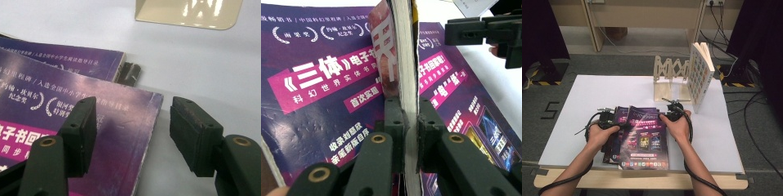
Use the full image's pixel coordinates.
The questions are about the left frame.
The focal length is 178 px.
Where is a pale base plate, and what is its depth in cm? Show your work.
Position in the image: (188, 12)
Edge pixels: (135, 15), (238, 15)
Size in the image = 238 − 135 = 103 px
True size ≈ 8.8 cm
Distance from the camera = focal length × true size / size in the image = 178 × 8.8 / 103 = 15.2 cm
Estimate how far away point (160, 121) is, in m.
0.13
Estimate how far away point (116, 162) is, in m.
0.09
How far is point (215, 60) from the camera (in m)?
0.13
